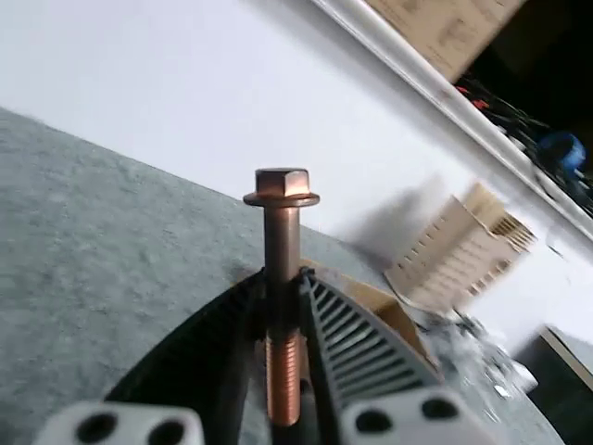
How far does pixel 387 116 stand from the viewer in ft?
1.80

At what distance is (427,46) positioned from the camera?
1.752 ft

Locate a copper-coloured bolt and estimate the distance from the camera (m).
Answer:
(282, 227), 0.109 m

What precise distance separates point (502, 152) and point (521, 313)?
0.58 m

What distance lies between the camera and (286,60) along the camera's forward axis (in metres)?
0.45

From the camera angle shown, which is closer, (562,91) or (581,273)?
(562,91)

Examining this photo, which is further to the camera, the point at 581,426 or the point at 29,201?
the point at 581,426

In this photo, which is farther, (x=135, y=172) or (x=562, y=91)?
(x=562, y=91)

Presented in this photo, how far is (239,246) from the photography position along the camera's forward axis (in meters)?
0.44

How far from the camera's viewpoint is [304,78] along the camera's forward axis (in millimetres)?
474

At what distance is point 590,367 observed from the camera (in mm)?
1098

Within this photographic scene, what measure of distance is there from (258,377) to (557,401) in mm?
1159

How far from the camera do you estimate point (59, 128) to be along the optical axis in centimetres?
40.3

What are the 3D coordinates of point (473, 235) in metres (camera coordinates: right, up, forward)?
(0.236, -0.016, 0.558)

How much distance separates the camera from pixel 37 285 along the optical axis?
9.95 inches

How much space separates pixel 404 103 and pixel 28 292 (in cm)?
46.7

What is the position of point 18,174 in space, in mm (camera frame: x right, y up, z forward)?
(-213, 37, 319)

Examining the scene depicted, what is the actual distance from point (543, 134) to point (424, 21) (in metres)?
0.47
